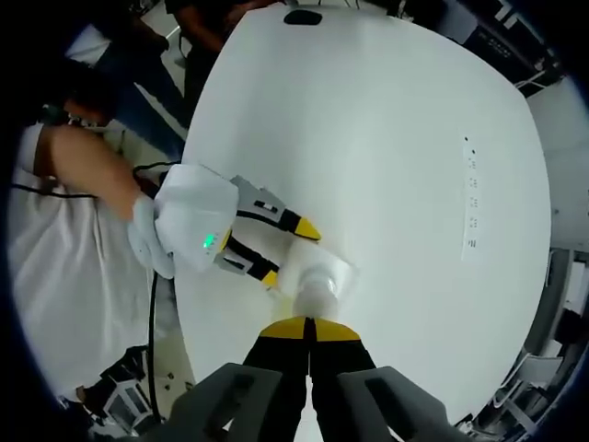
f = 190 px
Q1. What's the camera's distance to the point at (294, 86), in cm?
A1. 30.9 cm.

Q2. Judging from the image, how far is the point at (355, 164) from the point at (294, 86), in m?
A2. 0.202 m.

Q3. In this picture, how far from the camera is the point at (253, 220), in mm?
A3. 315 mm.

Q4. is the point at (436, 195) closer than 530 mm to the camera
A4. Yes.

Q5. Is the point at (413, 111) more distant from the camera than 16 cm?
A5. Yes.

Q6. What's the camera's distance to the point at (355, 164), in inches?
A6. 12.1 in.

